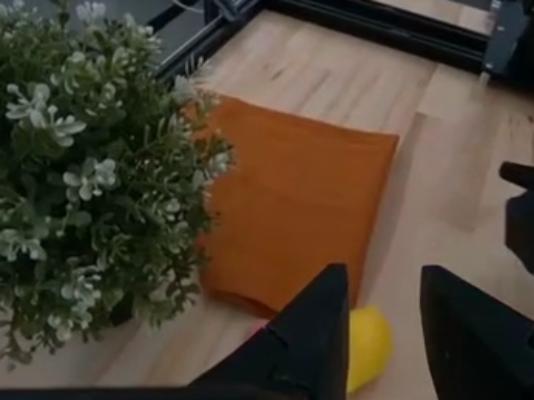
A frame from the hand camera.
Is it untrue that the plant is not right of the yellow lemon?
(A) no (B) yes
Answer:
A
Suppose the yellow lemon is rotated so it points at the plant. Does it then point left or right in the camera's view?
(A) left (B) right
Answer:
A
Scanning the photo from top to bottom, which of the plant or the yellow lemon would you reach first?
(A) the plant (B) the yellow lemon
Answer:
A
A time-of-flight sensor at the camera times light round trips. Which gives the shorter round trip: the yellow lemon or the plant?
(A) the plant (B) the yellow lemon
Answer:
A
